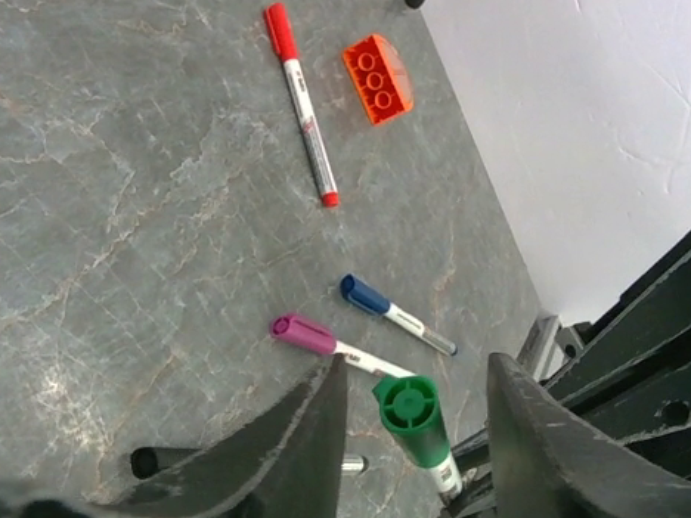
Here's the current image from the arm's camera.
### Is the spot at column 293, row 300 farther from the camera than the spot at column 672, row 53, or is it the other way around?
The spot at column 672, row 53

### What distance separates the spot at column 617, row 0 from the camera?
68.4 centimetres

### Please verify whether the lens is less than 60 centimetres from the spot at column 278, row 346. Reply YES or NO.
YES

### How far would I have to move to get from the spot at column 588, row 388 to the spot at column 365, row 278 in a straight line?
23.4 centimetres

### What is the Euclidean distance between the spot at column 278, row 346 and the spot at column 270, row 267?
4.4 centimetres

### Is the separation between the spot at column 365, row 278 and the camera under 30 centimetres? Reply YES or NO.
NO

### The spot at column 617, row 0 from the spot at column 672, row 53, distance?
8.4 centimetres

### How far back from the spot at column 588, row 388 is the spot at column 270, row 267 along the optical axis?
14.2 centimetres

